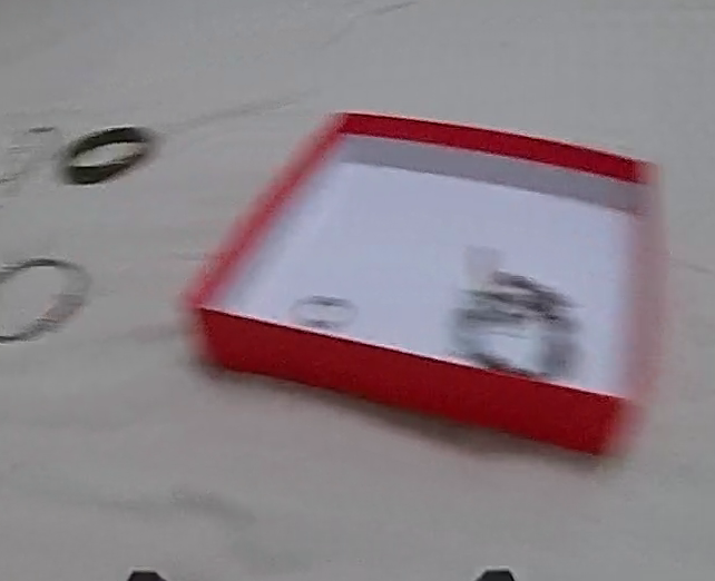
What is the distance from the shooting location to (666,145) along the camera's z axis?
50.3cm

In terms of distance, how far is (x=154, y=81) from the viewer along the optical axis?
61.8 cm

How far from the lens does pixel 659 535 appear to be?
0.245m

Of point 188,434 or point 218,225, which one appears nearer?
point 188,434

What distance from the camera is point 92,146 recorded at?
51.6 cm

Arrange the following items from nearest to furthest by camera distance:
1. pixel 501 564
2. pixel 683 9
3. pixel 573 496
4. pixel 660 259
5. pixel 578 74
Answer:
pixel 501 564 < pixel 573 496 < pixel 660 259 < pixel 578 74 < pixel 683 9

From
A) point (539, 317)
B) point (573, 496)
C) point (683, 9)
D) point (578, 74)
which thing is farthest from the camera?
point (683, 9)

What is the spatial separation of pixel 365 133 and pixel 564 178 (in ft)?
0.435

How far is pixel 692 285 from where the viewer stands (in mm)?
366

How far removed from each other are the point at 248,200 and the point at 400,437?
21.2 centimetres

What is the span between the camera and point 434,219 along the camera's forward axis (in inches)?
16.07

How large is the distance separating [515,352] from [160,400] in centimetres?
17.0

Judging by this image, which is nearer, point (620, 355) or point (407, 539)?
point (407, 539)

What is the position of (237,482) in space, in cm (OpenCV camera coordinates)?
(-5.0, 7.9, 27.2)

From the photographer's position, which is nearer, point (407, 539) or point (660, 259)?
point (407, 539)

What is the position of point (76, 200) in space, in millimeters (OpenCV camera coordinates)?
(-196, -69, 453)

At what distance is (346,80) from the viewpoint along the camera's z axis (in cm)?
58.8

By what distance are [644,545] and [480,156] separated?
26.8cm

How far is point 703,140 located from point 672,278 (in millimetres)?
219

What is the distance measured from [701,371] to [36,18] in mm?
981

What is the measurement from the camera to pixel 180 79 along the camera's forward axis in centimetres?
61.5

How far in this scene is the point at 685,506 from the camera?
0.838ft

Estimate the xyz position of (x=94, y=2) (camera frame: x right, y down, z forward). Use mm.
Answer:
(-381, -447, 910)
